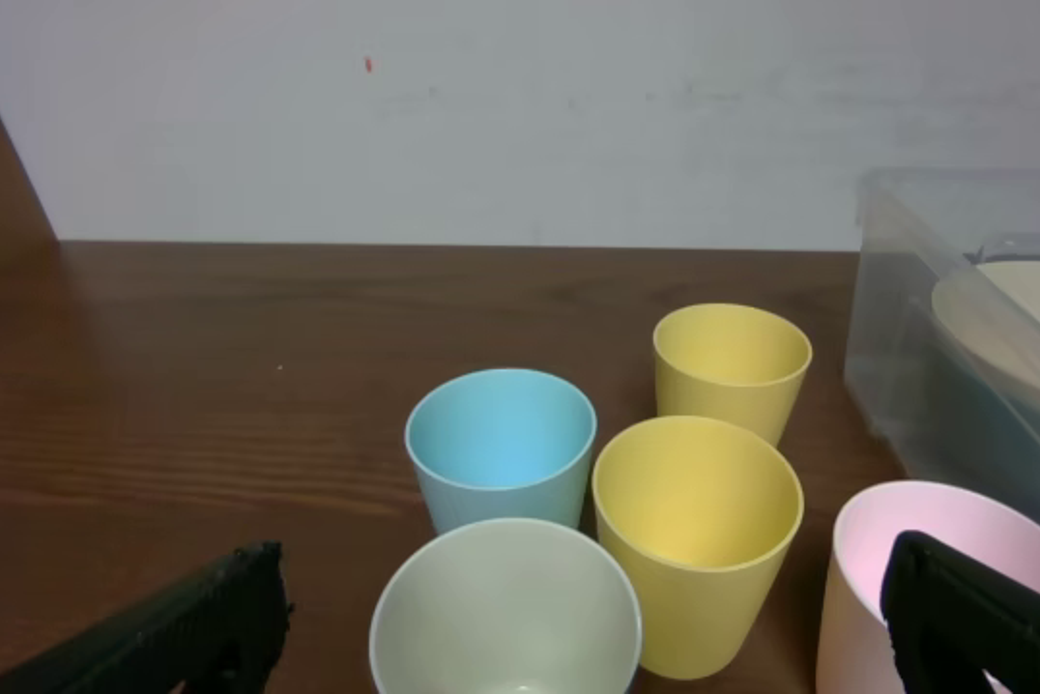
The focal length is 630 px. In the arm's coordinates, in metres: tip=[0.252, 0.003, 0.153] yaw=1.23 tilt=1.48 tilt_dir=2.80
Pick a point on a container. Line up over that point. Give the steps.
Container: at (1008, 424)
Spot straight below the gripper: below the image
Offset right in the image ≈ 0.171 m
Offset up in the image ≈ 0.128 m
Image right, in the arm's axes = (cos(yaw), sin(yaw)) = (cos(1.23), sin(1.23)) = (0.334, 0.942)
Image up, in the arm's axes = (-sin(yaw), cos(yaw)) = (-0.942, 0.334)
Move = offset right × image right + offset up × image up = 0.171 × (0.334, 0.942) + 0.128 × (-0.942, 0.334) = (-0.063, 0.204) m
Goal = tip + move = (0.252, 0.003) + (-0.063, 0.204) = (0.189, 0.207) m
Length of the move = √((-0.063)² + 0.204²) = 0.214 m
Lined up before the move (within 0.02 m)? 0.214 ≥ 0.02, so no
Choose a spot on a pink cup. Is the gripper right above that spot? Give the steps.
Pink cup: at (952, 513)
Spot straight below the gripper: below the image
Offset right in the image ≈ 0.140 m
Offset up in the image ≈ 0.097 m
Image right, in the arm's axes = (cos(yaw), sin(yaw)) = (cos(1.23), sin(1.23)) = (0.334, 0.942)
Image up, in the arm's axes = (-sin(yaw), cos(yaw)) = (-0.942, 0.334)
Move = offset right × image right + offset up × image up = 0.140 × (0.334, 0.942) + 0.097 × (-0.942, 0.334) = (-0.045, 0.164) m
Goal = tip + move = (0.252, 0.003) + (-0.045, 0.164) = (0.207, 0.167) m
Length of the move = √((-0.045)² + 0.164²) = 0.170 m
Lined up (within 0.02 m)? 0.170 ≥ 0.02, so no
